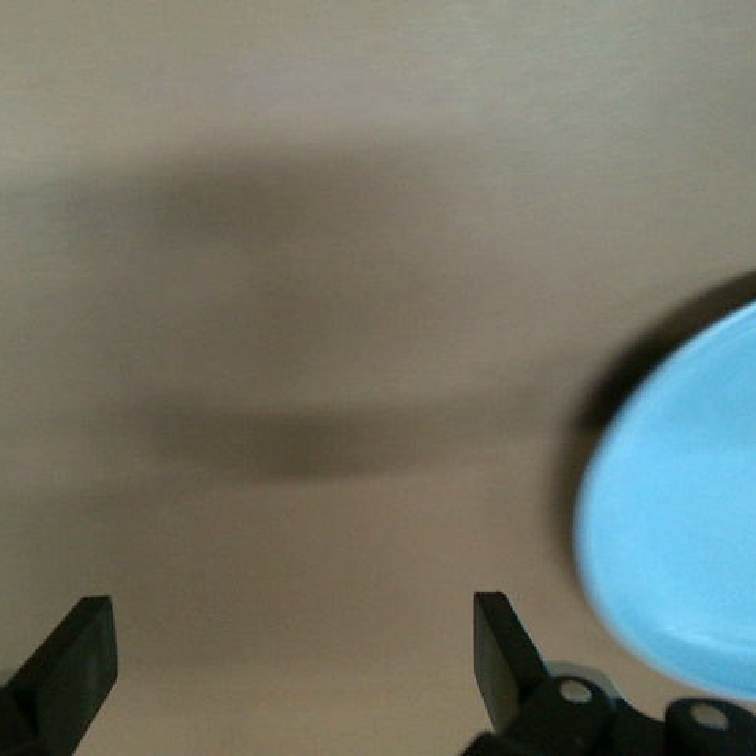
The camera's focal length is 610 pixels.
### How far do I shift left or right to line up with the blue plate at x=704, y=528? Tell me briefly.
Just about 16.9 cm right.

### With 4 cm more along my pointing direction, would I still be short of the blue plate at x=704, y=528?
yes

